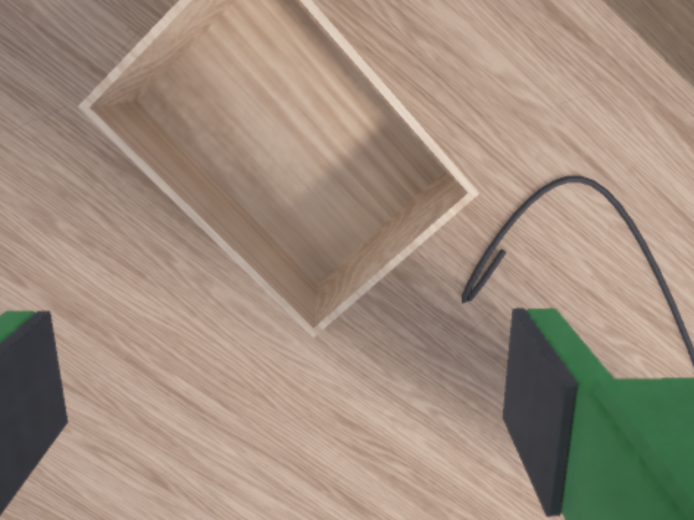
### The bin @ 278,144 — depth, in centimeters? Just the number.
42.2

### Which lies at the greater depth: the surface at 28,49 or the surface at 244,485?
surface at 244,485

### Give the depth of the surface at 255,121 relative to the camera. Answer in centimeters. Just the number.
41.8

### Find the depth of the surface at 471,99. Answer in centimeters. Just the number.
41.8

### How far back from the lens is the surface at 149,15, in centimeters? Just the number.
40.2

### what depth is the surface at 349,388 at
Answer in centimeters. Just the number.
47.6

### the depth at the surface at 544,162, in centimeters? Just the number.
43.0

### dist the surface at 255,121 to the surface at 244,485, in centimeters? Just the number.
27.9

